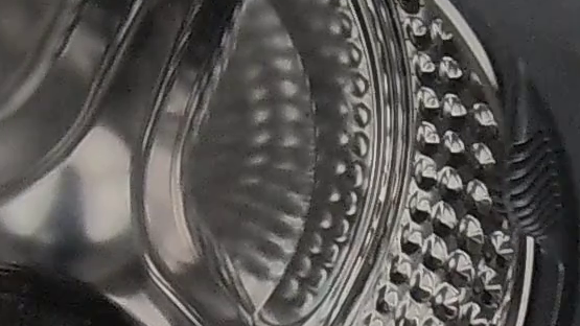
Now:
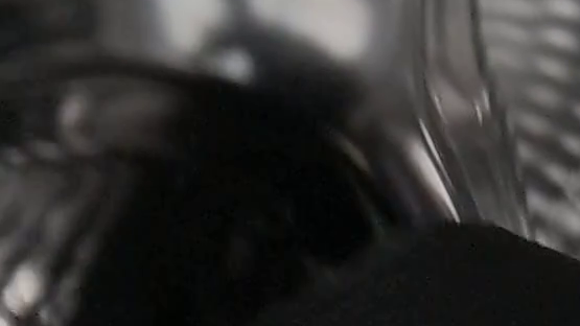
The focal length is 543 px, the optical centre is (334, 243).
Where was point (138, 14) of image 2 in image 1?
out of view
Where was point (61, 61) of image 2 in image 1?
out of view
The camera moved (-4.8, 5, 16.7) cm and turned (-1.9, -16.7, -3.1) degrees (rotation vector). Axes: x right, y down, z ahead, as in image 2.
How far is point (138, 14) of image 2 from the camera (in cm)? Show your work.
In image 1: out of view, so can't triangulate
Depth ≈ 16.3 cm
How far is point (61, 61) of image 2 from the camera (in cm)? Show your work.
In image 1: out of view, so can't triangulate
Depth ≈ 16.7 cm
